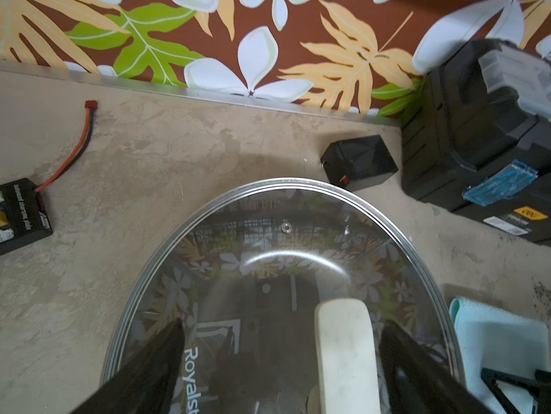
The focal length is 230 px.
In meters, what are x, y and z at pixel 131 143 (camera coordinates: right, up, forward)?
(-0.206, 0.086, 0.339)

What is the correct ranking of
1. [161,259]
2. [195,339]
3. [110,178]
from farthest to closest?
[110,178] > [195,339] > [161,259]

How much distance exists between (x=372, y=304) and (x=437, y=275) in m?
0.161

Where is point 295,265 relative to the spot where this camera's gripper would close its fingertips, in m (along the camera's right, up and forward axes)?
(0.021, -0.019, 0.195)

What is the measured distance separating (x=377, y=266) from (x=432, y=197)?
0.653ft

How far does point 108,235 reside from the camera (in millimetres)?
288

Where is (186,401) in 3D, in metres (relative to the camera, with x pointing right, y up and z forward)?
(-0.077, -0.157, 0.206)

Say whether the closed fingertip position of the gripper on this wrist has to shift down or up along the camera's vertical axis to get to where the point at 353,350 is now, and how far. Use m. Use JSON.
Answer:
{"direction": "down", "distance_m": 0.036}

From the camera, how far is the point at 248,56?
38.2cm

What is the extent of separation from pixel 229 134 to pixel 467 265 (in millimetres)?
450

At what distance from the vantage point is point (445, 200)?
38.7cm

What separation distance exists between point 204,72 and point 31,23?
227 mm

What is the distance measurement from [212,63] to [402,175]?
0.386 m

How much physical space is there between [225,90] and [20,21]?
10.95 inches

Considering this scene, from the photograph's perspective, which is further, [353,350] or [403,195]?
[403,195]

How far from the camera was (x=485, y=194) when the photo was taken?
323 mm

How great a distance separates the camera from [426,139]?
37.2cm

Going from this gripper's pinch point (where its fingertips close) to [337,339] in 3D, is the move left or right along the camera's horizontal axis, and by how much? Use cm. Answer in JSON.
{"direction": "right", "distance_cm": 3.6}

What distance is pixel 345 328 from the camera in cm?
15.0

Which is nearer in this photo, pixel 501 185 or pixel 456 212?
pixel 501 185

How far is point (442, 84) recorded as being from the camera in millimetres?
365

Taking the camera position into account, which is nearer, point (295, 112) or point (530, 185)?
point (530, 185)

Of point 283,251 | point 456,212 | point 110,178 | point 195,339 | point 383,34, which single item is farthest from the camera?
point 456,212

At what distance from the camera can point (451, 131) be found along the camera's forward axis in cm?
32.0

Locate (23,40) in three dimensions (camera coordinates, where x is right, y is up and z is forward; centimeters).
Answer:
(-36.5, 22.7, 34.8)

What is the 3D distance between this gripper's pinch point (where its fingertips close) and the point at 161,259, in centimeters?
15.4

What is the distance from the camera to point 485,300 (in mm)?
362
